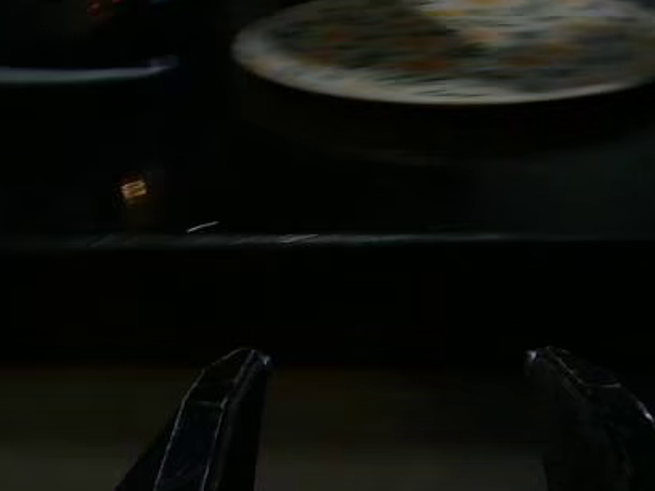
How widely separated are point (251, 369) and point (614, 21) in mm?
298

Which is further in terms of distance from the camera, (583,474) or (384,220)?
(384,220)

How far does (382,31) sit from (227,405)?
277mm

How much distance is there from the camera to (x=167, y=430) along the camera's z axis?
3.11 inches

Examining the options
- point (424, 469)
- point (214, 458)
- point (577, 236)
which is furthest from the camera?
point (424, 469)

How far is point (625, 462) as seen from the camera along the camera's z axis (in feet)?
0.238

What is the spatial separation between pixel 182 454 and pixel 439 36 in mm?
282

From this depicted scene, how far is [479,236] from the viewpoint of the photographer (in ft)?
0.593

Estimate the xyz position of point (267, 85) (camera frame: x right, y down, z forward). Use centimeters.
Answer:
(-2.7, -7.1, 30.0)

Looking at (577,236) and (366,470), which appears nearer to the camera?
(577,236)

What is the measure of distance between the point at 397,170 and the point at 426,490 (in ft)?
0.404

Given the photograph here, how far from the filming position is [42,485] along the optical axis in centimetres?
27.1

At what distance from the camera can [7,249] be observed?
0.200 meters

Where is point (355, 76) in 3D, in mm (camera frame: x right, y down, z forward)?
(12, -67, 265)

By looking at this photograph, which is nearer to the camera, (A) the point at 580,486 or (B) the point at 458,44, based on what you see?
(A) the point at 580,486

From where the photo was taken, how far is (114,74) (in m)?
0.289

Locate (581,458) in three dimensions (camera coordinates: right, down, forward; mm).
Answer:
(34, 28, 83)

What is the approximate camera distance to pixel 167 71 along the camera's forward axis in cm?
31.9

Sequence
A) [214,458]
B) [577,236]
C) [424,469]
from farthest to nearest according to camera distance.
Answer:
[424,469] → [577,236] → [214,458]

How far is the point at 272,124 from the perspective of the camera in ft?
0.860

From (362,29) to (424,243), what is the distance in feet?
0.593

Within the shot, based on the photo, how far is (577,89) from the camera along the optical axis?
0.244 metres

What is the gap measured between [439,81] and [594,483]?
203 mm
